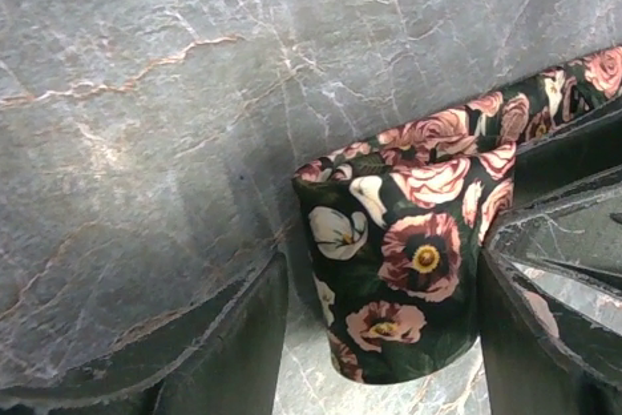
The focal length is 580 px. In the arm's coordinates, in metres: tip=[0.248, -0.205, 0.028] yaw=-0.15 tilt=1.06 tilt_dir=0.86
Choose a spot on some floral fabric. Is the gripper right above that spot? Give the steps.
Floral fabric: pixel (403, 194)
Spot straight below the gripper: (378, 264)
Offset right in the picture ≈ -0.008 m (measured parallel to the ground, though from here the point appears right of the landing spot)
Offset up in the picture ≈ 0.019 m
Picture right, in the arm's axes = (cos(yaw), sin(yaw)) = (cos(-0.15), sin(-0.15)) = (0.989, -0.149)
Picture up, in the arm's axes = (-sin(yaw), cos(yaw)) = (0.149, 0.989)
Move = offset right * picture right + offset up * picture up = -0.008 * (0.989, -0.149) + 0.019 * (0.149, 0.989) = (-0.005, 0.020) m
Goal = tip + move = (0.248, -0.205) + (-0.005, 0.020) = (0.243, -0.185) m
Length of the move = sqrt((-0.005)^2 + 0.020^2) = 0.021 m
Lined up (within 0.02 m)? 0.021 >= 0.02, so no
